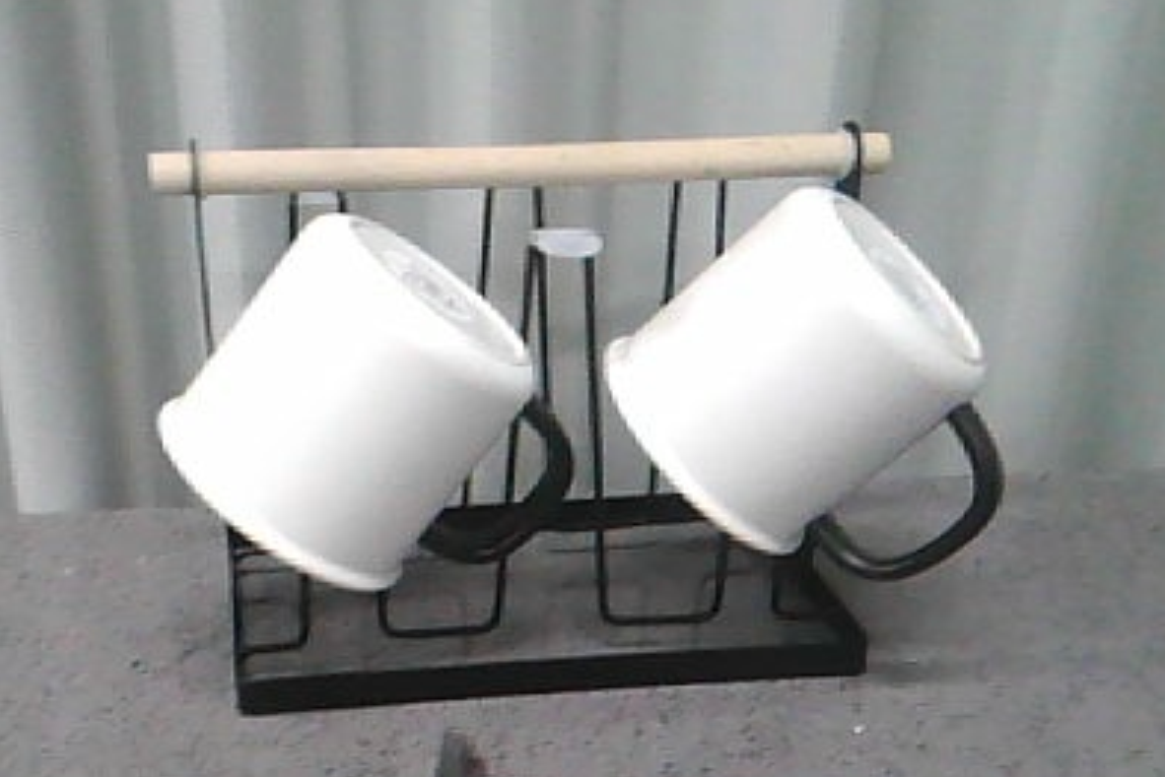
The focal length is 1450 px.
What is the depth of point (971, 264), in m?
0.67
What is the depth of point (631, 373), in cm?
47.6
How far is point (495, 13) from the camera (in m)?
0.57
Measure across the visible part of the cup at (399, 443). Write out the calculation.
Physical span ≈ 12.4 cm
Endpoints: (239, 318), (523, 541)
Apparent span = √((523 − 239)² + (541 − 318)²) = 361 px
